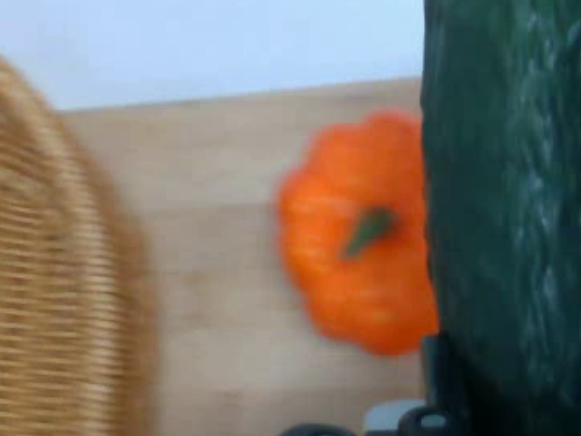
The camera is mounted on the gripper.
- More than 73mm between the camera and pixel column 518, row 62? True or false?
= true
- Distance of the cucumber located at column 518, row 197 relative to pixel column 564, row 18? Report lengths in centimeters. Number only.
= 2.9
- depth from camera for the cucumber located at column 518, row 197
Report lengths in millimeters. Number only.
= 158
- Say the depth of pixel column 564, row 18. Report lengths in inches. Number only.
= 6.1
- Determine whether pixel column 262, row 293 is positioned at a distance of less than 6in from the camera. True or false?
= false
